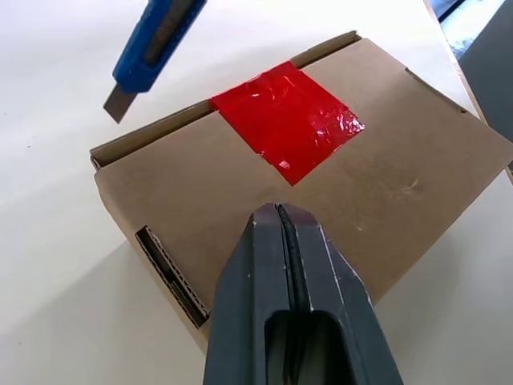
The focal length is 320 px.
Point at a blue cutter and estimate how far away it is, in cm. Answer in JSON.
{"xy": [164, 23], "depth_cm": 9.6}
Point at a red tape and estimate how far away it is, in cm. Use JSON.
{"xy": [289, 119], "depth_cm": 13.4}
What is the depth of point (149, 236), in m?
0.10
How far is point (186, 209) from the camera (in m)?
0.10
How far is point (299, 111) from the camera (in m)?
0.14
